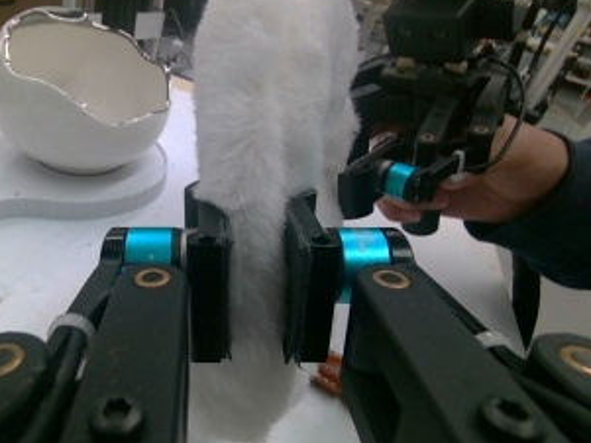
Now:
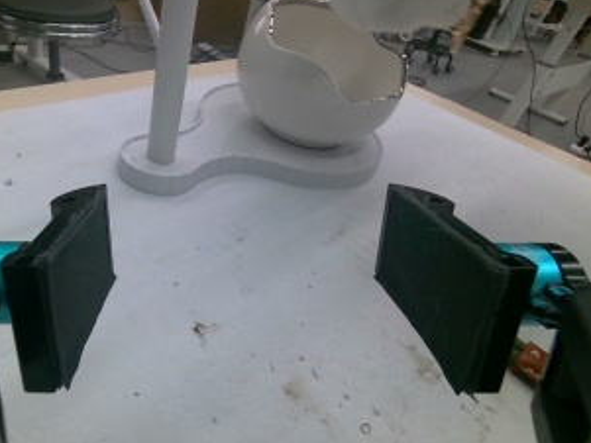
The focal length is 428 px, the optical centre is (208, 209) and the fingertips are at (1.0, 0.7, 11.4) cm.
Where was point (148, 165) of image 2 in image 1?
out of view
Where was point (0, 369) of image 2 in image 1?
out of view
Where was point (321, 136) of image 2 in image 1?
[95, 161]
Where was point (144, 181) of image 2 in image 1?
out of view
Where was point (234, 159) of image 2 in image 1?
out of view
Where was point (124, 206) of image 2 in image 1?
out of view
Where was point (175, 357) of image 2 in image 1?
out of view
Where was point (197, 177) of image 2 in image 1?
out of view
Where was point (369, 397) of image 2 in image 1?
out of view
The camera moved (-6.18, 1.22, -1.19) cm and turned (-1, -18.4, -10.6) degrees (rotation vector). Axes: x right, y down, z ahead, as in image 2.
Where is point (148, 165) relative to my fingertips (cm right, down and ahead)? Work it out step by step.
Match in image 1: out of view, so can't triangulate
Depth by eye ≈ 28.9 cm
Right of the camera = (x − centre x) × depth / focal length = (148 − 208) × 28.9 / 428 = -4.1 cm
Down from the camera = (y − centre y) × depth / focal length = (165 − 209) × 28.9 / 428 = -3.0 cm
Offset = (right, down, depth) − fingertips = (-4.1, -3.0, 28.9) − (1.0, 0.7, 11.4) = (-5.1, -3.7, 17.5) cm
Between the fingers? no
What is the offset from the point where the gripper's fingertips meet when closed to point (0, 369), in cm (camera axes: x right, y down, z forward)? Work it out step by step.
Match in image 1: out of view, so can't triangulate
Depth by eye ≈ 17.4 cm
Right of the camera = (x − centre x) × depth / focal length = (0 − 208) × 17.4 / 428 = -8.5 cm
Down from the camera = (y − centre y) × depth / focal length = (369 − 209) × 17.4 / 428 = 6.5 cm
Offset = (right, down, depth) − fingertips = (-8.5, 6.5, 17.4) − (1.0, 0.7, 11.4) = (-9.5, 5.8, 6.0) cm
Between the fingers? no
